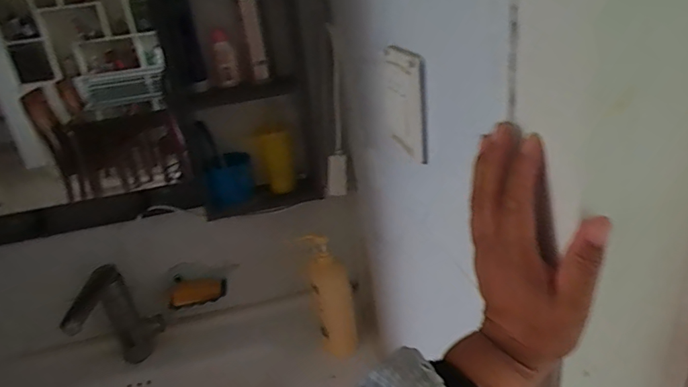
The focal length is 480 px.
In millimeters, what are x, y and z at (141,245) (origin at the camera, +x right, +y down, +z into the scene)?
(-426, 110, 1009)

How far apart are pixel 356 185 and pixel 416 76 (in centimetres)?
51.4

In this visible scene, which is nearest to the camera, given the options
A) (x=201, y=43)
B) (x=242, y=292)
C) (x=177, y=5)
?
(x=177, y=5)

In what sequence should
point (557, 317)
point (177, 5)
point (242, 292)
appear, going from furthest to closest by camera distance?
point (242, 292) > point (177, 5) > point (557, 317)

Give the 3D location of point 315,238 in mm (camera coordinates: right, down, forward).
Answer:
(-55, 87, 930)

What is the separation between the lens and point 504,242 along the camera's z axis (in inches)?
12.56

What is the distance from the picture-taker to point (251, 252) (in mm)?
1087

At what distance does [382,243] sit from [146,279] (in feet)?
1.708

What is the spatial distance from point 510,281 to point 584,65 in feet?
0.474

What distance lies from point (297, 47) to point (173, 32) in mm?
257

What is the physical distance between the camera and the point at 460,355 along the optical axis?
1.156ft

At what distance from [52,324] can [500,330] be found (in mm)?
1021

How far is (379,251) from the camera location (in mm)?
1038

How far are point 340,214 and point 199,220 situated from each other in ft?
0.989

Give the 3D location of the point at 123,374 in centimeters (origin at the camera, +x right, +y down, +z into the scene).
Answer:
(-46.5, 38.3, 101.3)

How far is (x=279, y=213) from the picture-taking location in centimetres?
103.5

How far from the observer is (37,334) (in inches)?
40.45

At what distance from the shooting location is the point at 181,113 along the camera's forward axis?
93.4 cm

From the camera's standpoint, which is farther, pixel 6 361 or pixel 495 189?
pixel 6 361

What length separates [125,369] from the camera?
1020 millimetres

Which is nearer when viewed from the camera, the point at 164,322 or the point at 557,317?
the point at 557,317

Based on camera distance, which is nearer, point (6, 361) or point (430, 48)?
point (430, 48)

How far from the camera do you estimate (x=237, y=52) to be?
2.978 feet
